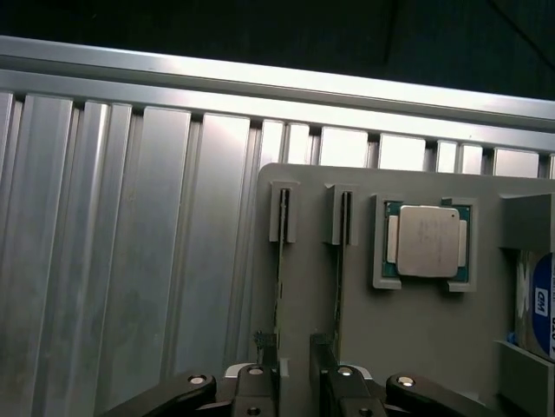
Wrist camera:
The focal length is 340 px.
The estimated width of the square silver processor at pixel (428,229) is 0.037 m.
